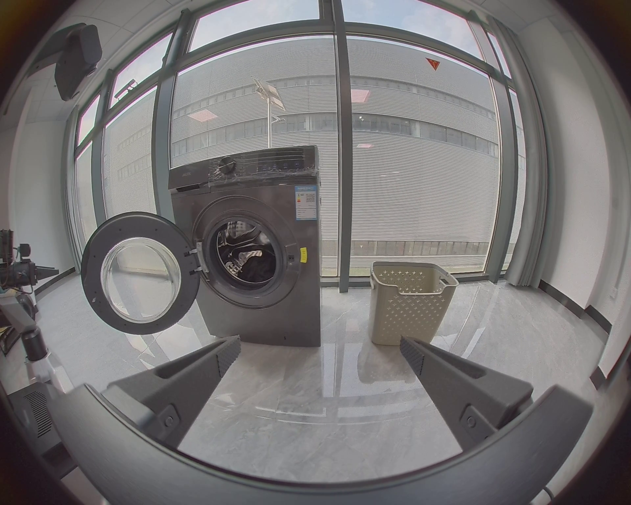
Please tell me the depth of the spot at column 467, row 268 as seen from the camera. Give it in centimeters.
123 centimeters
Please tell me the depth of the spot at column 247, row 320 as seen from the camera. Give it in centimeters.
70 centimeters
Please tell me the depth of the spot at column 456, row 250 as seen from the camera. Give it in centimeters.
117 centimeters
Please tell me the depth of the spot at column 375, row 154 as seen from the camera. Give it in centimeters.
95 centimeters
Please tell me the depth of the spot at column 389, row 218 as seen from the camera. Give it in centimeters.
110 centimeters
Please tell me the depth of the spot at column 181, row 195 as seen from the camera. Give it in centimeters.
53 centimeters
